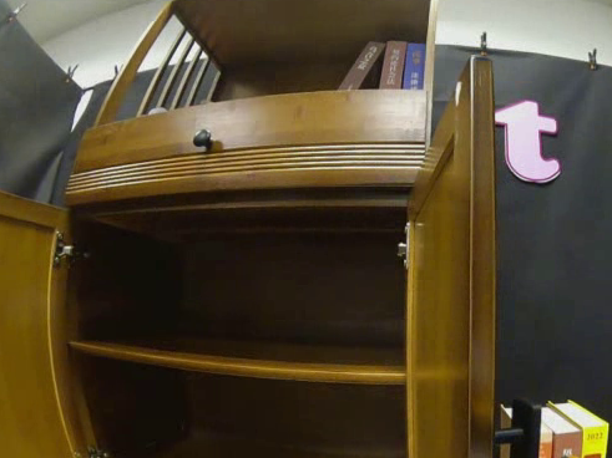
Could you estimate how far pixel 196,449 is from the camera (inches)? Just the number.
30.4
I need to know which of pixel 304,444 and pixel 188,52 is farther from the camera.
pixel 188,52
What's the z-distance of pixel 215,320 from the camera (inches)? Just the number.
35.1
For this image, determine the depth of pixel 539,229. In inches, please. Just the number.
35.3
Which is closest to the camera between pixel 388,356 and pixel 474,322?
pixel 474,322
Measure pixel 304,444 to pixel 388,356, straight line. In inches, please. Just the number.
16.0
